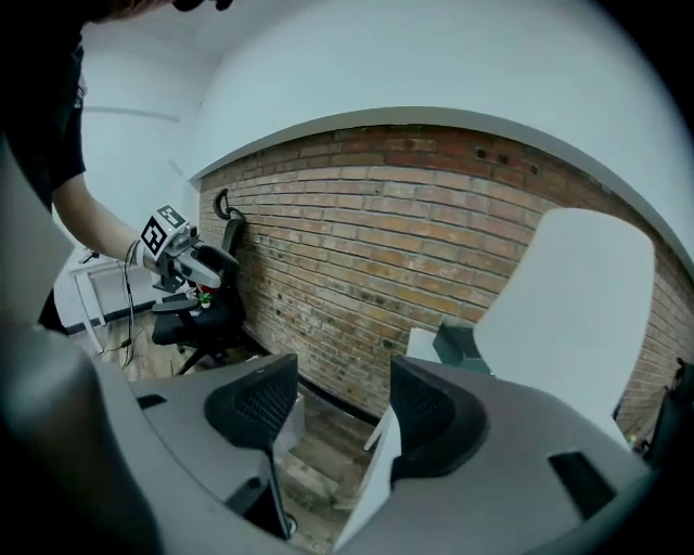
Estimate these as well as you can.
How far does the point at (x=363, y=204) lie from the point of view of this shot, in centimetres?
Close to 59.8 cm.
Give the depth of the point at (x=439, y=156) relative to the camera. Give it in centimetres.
Roughly 43.9 cm from the viewpoint.
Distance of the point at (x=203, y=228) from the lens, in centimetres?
It's about 143.1 cm away.
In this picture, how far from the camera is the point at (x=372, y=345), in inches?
Close to 27.2 in.
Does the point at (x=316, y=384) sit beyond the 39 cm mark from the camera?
Yes
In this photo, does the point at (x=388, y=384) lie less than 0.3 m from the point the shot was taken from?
No
